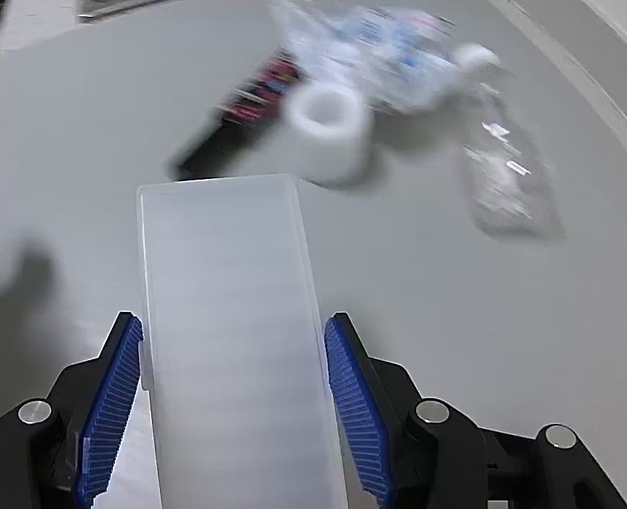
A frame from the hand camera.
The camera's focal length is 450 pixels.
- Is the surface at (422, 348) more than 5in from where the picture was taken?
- Yes.
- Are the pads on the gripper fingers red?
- No, the pads are blue.
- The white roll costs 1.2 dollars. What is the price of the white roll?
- The white roll costs 1.2 dollars.
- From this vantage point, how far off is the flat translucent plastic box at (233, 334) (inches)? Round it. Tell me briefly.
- It's roughly 5in from the lens.
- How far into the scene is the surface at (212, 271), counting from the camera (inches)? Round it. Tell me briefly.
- It's about 5in away.
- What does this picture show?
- A gripper with blue ridged pads is positioned around a translucent white plastic box above a grey surface, with a few small items lying beyond it.
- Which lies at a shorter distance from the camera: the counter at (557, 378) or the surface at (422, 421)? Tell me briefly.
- Should be the surface at (422, 421).
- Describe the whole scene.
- Two black gripper fingers with blue ridged pads sit on either side of a long, translucent white box. Behind it on a grey surface are a white roll, a dark object with a colourful patterned part, some crumpled clear plastic and a small clear bottle-like item. The background items are somewhat blurry.
